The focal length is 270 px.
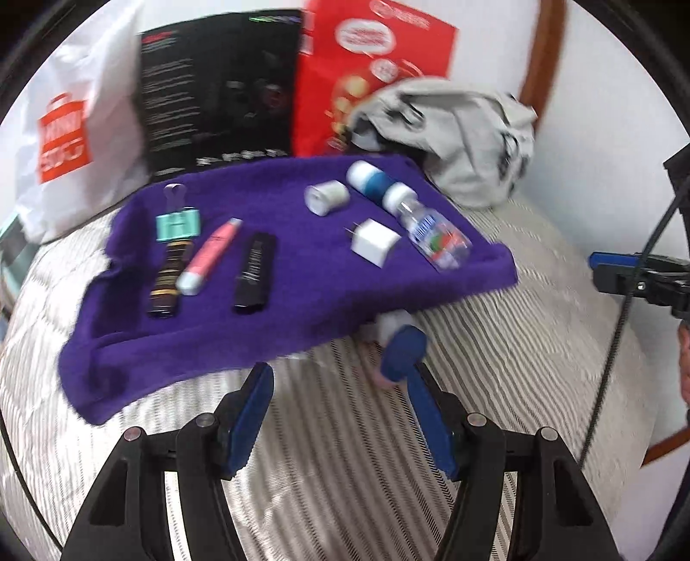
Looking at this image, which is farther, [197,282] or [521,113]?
[521,113]

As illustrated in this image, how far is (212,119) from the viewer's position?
25.3 cm

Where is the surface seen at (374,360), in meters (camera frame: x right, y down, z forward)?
(0.022, 0.041, 0.174)

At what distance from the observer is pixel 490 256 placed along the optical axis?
0.683 feet

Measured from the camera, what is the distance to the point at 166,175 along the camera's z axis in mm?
285

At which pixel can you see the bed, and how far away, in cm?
[496, 389], 16.7 cm

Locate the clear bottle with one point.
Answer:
(431, 233)

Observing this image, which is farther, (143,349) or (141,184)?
(141,184)

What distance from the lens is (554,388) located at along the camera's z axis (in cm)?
16.9

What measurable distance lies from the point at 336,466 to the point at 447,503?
7.5 cm

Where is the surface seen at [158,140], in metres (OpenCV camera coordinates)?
(-0.242, -0.210, 0.241)

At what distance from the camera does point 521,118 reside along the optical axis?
1.010ft

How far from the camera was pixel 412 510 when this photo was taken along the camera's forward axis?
0.11 metres

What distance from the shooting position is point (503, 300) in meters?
0.23

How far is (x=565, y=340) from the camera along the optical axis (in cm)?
20.6

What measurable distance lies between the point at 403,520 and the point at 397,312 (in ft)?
0.45

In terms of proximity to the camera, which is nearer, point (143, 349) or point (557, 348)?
point (143, 349)

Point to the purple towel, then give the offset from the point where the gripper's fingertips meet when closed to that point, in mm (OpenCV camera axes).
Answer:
(302, 259), offset (-32, -68, 86)

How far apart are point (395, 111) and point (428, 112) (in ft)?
0.13

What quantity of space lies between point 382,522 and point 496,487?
0.335 feet
